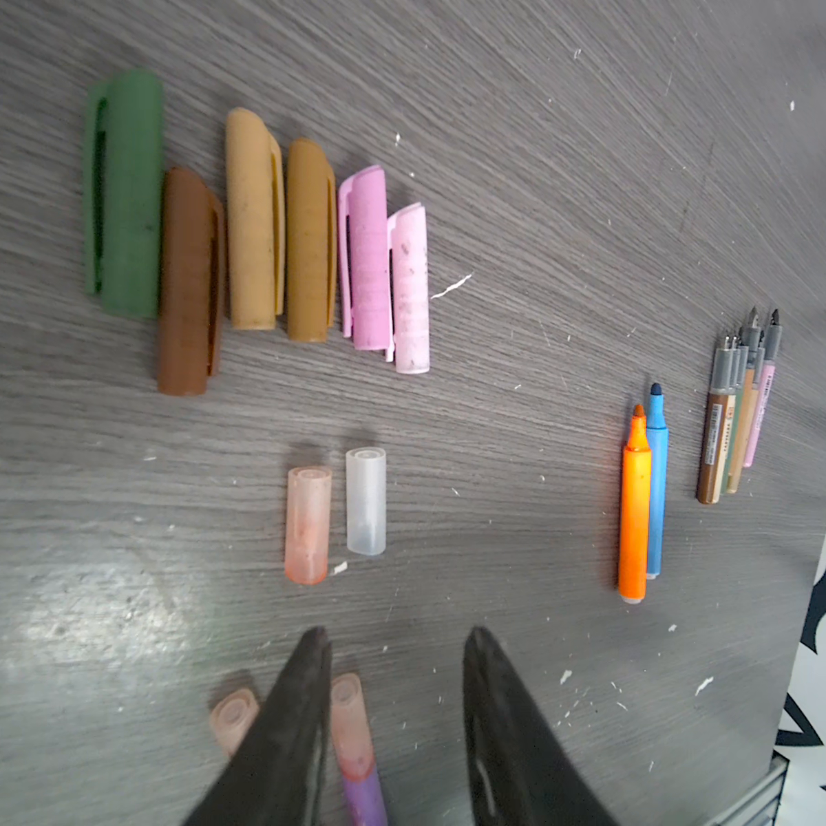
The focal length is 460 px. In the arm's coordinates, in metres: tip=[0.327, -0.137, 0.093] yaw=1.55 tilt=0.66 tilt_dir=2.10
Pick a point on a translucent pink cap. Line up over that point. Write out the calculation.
Translucent pink cap: pixel (310, 480)
Spot straight below the gripper: (257, 520)
Error right in the image: about 0.016 m
Error up in the image: about 0.013 m
Image right, in the arm's axes = (cos(yaw), sin(yaw)) = (cos(1.55), sin(1.55)) = (0.021, 1.000)
Image up, in the arm's axes = (-sin(yaw), cos(yaw)) = (-1.000, 0.021)
Move = error right * image right + error up * image up = 0.016 * (0.021, 1.000) + 0.013 * (-1.000, 0.021) = (-0.013, 0.016) m
Goal = tip + move = (0.327, -0.137) + (-0.013, 0.016) = (0.314, -0.121) m
Length of the move = sqrt((-0.013)^2 + 0.016^2) = 0.021 m
Lined up before the move (within 0.02 m)? 0.021 >= 0.02, so no
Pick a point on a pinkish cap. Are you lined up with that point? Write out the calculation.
Pinkish cap: pixel (361, 196)
Spot straight below the gripper: (257, 520)
Error right in the image: about 0.035 m
Error up in the image: about 0.104 m
Image right, in the arm's axes = (cos(yaw), sin(yaw)) = (cos(1.55), sin(1.55)) = (0.021, 1.000)
Image up, in the arm's axes = (-sin(yaw), cos(yaw)) = (-1.000, 0.021)
Move = error right * image right + error up * image up = 0.035 * (0.021, 1.000) + 0.104 * (-1.000, 0.021) = (-0.103, 0.037) m
Goal = tip + move = (0.327, -0.137) + (-0.103, 0.037) = (0.224, -0.100) m
Length of the move = sqrt((-0.103)^2 + 0.037^2) = 0.109 m
Lined up (within 0.02 m)? 0.109 >= 0.02, so no
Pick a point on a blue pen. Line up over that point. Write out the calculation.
Blue pen: pixel (659, 434)
Spot straight below the gripper: (257, 520)
Error right in the image: about 0.246 m
Error up in the image: about 0.001 m
Image right, in the arm's axes = (cos(yaw), sin(yaw)) = (cos(1.55), sin(1.55)) = (0.021, 1.000)
Image up, in the arm's axes = (-sin(yaw), cos(yaw)) = (-1.000, 0.021)
Move = error right * image right + error up * image up = 0.246 * (0.021, 1.000) + 0.001 * (-1.000, 0.021) = (0.004, 0.246) m
Goal = tip + move = (0.327, -0.137) + (0.004, 0.246) = (0.331, 0.109) m
Length of the move = sqrt(0.004^2 + 0.246^2) = 0.246 m
Lined up before the move (within 0.02 m)? 0.246 >= 0.02, so no
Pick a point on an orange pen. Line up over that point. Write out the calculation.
Orange pen: pixel (636, 483)
Spot straight below the gripper: (257, 520)
Error right in the image: about 0.224 m
Error up in the image: about -0.024 m (as if seen from straight overhead; perspective puts the point's pixel above the landing spot)
Image right, in the arm's axes = (cos(yaw), sin(yaw)) = (cos(1.55), sin(1.55)) = (0.021, 1.000)
Image up, in the arm's axes = (-sin(yaw), cos(yaw)) = (-1.000, 0.021)
Move = error right * image right + error up * image up = 0.224 * (0.021, 1.000) + (-0.024) * (-1.000, 0.021) = (0.029, 0.223) m
Goal = tip + move = (0.327, -0.137) + (0.029, 0.223) = (0.356, 0.086) m
Length of the move = sqrt(0.029^2 + 0.223^2) = 0.225 m
Lined up before the move (within 0.02 m)? 0.225 >= 0.02, so no
